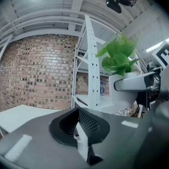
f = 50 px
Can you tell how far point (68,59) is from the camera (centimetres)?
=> approximately 80.9 centimetres
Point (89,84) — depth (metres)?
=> approximately 0.210 metres
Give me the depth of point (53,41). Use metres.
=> approximately 0.721 metres
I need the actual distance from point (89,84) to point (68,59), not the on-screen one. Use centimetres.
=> approximately 81.0 centimetres
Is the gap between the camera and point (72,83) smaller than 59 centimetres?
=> no
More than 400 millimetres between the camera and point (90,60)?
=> no
